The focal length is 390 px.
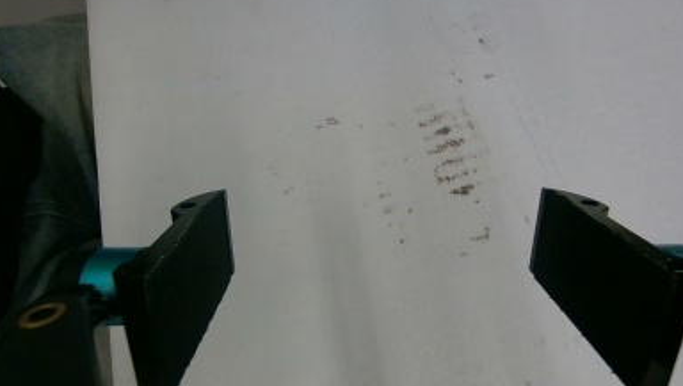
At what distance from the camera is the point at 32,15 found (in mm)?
1039

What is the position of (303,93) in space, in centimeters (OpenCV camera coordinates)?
(-2.8, -7.4, 28.5)

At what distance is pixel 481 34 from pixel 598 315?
277 mm

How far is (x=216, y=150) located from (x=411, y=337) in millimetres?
181

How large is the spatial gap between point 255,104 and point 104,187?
0.386 feet

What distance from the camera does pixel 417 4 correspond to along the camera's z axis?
310mm

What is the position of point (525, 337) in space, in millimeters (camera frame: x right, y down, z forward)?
(116, 91, 245)

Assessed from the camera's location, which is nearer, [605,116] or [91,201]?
[605,116]

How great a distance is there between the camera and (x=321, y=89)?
0.941 ft

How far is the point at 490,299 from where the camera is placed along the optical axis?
9.86 inches

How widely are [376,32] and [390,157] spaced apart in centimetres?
10.5

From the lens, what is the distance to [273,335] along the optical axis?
0.24 m

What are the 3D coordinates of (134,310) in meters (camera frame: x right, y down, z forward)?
(-0.035, 0.020, 0.066)

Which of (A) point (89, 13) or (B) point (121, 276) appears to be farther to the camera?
(A) point (89, 13)

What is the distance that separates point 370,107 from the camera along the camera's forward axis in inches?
11.19

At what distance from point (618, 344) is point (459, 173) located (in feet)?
0.67

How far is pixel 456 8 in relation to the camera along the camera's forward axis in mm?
311

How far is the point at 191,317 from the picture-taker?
8.0cm

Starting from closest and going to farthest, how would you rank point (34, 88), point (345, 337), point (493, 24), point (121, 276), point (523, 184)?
point (121, 276) < point (345, 337) < point (523, 184) < point (493, 24) < point (34, 88)

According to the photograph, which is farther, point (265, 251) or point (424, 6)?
point (424, 6)

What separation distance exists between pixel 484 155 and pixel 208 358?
0.23m

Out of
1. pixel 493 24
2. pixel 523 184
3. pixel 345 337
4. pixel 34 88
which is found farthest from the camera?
pixel 34 88

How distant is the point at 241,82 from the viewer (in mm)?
286
